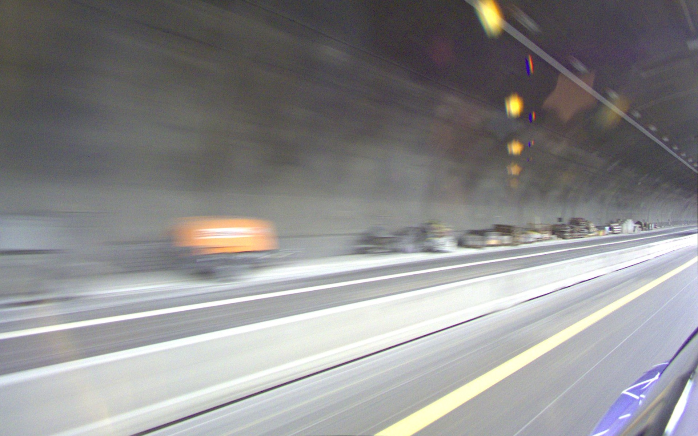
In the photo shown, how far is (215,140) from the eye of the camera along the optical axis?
9.88m

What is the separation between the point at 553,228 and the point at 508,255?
44.9 feet

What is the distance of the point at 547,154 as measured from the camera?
71.6 feet

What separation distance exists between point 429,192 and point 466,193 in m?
3.12

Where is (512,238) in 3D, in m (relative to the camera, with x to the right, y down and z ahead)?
(8.66, 1.22, 18.62)

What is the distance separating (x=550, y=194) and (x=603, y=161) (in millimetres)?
6336

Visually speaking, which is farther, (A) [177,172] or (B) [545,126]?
(B) [545,126]

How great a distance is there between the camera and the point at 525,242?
19906 mm

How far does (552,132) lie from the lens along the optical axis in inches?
790

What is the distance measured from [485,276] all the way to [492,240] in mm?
9477

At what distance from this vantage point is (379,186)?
1447cm

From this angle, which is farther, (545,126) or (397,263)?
(545,126)

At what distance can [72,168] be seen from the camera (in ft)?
26.5

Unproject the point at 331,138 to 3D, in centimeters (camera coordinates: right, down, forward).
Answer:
(-45, -242, 1215)

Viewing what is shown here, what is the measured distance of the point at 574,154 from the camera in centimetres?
2381

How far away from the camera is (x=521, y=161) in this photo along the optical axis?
67.4 feet

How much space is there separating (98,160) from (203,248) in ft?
11.0

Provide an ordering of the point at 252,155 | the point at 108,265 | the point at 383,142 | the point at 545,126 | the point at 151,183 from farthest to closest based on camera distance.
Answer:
the point at 545,126, the point at 383,142, the point at 252,155, the point at 151,183, the point at 108,265

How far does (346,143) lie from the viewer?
41.5 ft

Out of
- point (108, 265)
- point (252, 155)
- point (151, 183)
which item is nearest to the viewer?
point (108, 265)

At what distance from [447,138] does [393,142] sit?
10.00 feet

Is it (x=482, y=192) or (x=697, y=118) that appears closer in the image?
(x=482, y=192)

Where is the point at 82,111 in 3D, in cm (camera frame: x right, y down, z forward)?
(-574, -216, 790)
